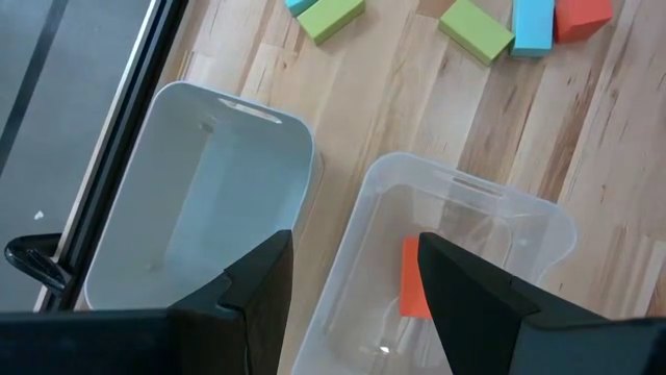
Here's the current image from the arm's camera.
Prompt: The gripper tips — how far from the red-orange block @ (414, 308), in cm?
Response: 17.8

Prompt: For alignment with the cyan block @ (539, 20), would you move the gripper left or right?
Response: right

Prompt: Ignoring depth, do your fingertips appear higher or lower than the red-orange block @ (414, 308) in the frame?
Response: higher

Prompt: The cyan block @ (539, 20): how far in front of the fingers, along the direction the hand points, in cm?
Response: 22.5

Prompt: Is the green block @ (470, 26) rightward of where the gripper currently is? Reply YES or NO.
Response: YES

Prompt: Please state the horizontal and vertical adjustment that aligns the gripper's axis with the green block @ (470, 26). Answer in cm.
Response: right: 11.0, up: 9.1

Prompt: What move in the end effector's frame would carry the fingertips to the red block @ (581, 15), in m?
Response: right: 0.189, up: 0.097, forward: 0.207

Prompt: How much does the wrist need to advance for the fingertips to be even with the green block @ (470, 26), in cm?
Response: 23.4

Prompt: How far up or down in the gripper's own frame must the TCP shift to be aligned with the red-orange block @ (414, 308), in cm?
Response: down: 12.2

